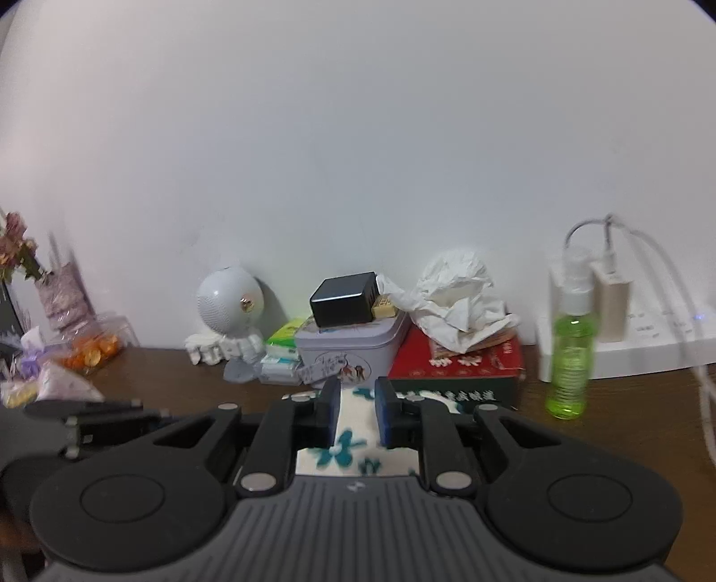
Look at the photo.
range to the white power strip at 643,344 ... 201 mm
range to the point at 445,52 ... 216 mm
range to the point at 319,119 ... 284 mm
